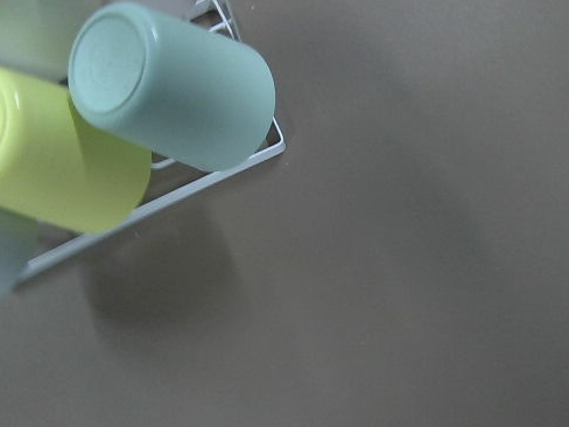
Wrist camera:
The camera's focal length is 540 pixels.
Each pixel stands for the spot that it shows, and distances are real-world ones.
Pixel (433,145) and pixel (526,306) are 126 millimeters apart.
Looking through the camera, pixel (346,130) is about 391 millimeters away.
Seen from the camera, pixel (180,204) lies at a depth of 391 millimeters.
The 3D distance between pixel (346,130) and pixel (542,235) comes to 153 millimeters.
